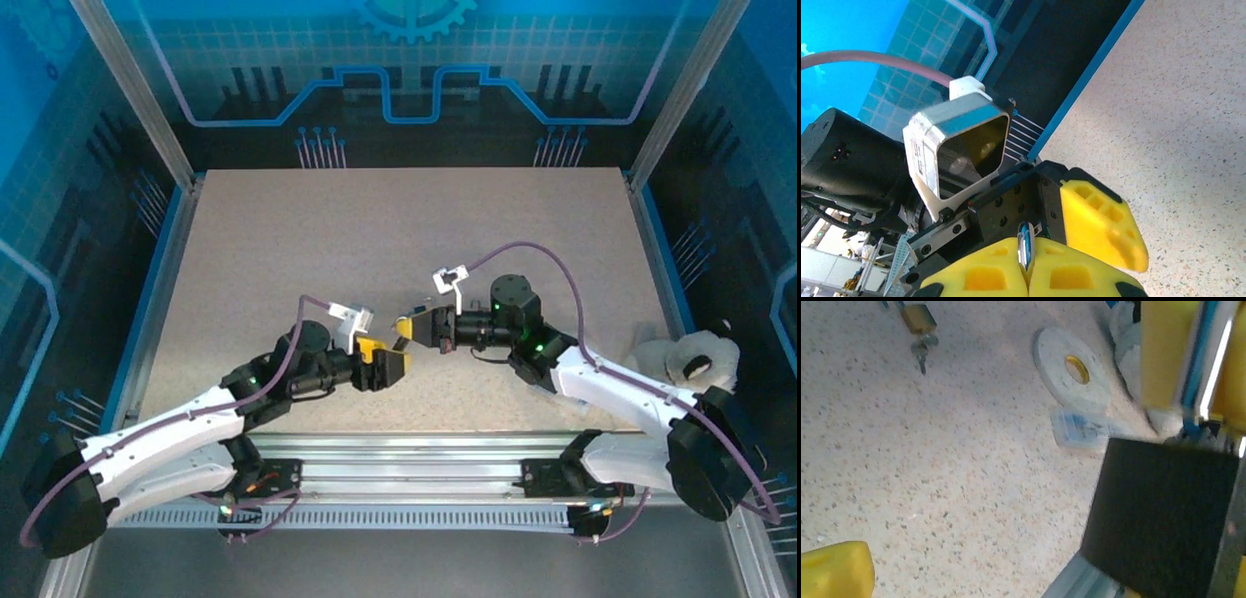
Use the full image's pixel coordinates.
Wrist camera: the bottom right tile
Image up/down needed from the tool axis for the boxy black padlock seen at 1170,528: up
the boxy black padlock seen at 1170,528 lateral side relative to the gripper: right
